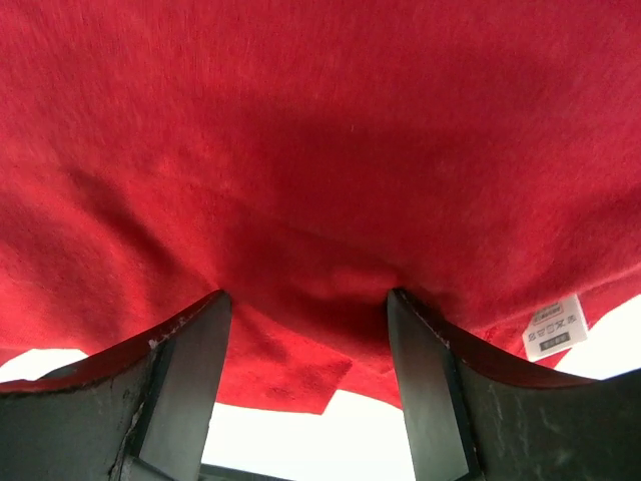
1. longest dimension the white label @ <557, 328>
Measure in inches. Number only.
0.9
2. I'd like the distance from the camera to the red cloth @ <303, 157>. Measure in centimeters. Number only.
11.5
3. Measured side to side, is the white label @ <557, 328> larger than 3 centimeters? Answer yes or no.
no
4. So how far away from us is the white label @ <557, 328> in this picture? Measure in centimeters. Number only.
13.8
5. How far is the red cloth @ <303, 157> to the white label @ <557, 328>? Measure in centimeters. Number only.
10.6
